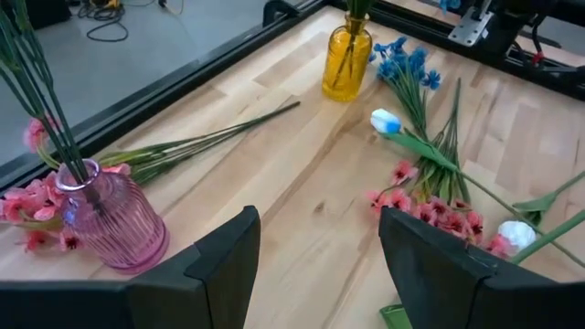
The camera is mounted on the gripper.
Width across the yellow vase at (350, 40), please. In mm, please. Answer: 60 millimetres
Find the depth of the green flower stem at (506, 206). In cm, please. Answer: 36.5 centimetres
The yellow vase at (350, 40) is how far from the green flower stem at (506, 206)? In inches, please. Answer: 11.8 inches
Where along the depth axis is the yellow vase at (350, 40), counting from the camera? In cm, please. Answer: 42.0 centimetres
